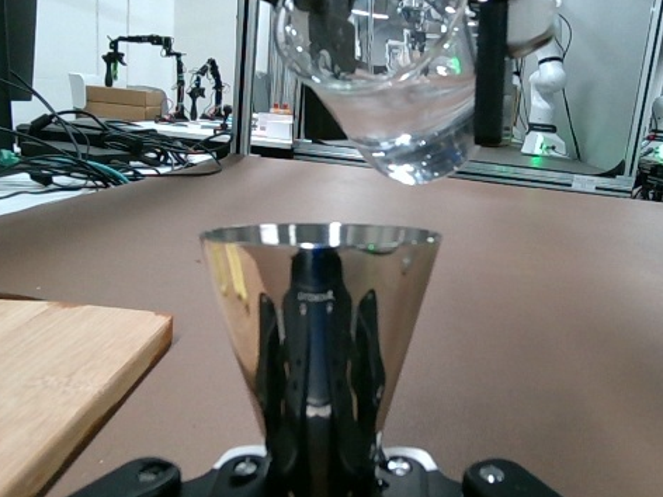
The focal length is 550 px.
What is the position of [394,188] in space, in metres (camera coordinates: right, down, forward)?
(0.124, -0.118, 1.062)

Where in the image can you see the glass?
[382,54]

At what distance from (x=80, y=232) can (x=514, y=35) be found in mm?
496

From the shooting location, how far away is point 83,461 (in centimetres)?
23.6

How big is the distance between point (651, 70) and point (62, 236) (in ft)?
6.155

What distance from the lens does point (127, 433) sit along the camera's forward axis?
256 millimetres

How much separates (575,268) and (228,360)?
1.406 feet

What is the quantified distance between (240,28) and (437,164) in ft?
3.619

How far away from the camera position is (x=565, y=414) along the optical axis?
0.979ft

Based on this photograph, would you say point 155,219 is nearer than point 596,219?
Yes

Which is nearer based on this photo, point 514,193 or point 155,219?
point 155,219

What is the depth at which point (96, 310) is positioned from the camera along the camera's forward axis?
344 millimetres

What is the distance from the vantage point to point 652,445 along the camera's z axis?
0.899 feet

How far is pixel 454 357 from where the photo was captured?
35.9 centimetres

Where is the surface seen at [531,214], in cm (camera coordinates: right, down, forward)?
(35.0, -6.0, 92.8)

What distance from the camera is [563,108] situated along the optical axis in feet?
7.990

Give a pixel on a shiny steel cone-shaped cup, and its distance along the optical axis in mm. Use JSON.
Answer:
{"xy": [320, 294], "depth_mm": 94}

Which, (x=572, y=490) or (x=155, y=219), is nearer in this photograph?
(x=572, y=490)

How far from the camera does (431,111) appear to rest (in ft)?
0.777
